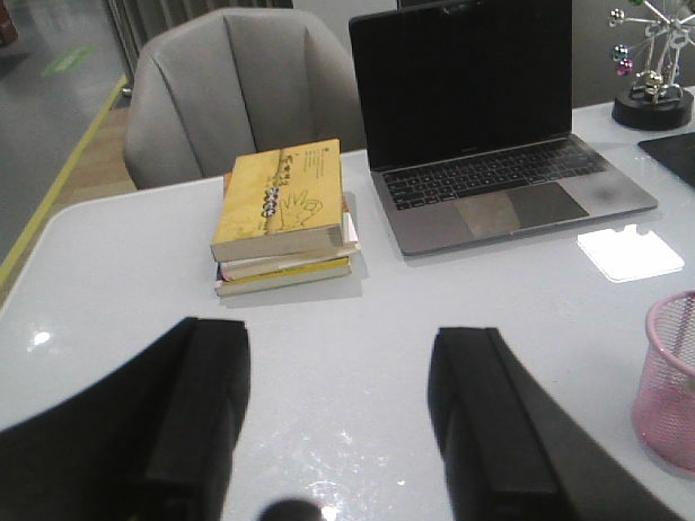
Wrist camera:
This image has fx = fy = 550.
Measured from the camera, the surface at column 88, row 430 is 3.0 inches away.
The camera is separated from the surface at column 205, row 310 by 24.0 inches.
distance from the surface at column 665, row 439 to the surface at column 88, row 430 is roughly 16.8 inches
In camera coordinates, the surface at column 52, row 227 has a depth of 31.5 inches.
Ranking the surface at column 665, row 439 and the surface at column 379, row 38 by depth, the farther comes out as the surface at column 379, row 38.
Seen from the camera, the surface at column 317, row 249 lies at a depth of 24.0 inches.
